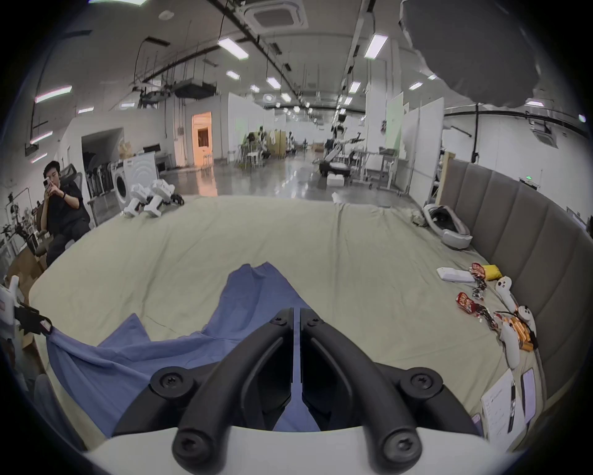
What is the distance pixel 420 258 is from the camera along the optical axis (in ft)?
1.526

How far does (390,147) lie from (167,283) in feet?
13.915

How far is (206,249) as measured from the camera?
0.483m

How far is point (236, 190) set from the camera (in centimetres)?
315.0

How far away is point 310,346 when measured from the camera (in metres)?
0.076

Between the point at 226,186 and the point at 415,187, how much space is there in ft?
12.155

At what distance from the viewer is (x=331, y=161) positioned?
153.07 inches

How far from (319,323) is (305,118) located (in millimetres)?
7567

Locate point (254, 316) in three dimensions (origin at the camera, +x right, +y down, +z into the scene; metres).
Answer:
(-0.077, 0.146, 0.301)

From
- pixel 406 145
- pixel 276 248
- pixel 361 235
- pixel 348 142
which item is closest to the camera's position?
pixel 276 248

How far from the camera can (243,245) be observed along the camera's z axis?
51.1cm

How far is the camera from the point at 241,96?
5627 mm

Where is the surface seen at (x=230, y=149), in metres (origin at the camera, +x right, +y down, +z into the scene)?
(-2.593, -3.458, 6.060)

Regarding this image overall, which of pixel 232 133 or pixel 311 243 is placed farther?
pixel 232 133

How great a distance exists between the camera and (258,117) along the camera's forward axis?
6.099m

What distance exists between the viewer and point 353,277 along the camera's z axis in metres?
0.405

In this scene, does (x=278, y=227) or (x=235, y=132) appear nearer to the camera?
(x=278, y=227)

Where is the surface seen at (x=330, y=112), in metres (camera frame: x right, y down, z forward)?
(1.312, -4.911, 5.691)

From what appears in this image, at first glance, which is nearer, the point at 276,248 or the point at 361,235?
the point at 276,248

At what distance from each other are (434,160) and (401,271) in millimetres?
2543

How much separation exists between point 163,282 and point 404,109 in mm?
4753

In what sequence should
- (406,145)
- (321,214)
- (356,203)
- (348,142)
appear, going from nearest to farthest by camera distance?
(321,214)
(356,203)
(406,145)
(348,142)

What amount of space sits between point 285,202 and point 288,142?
6398 mm
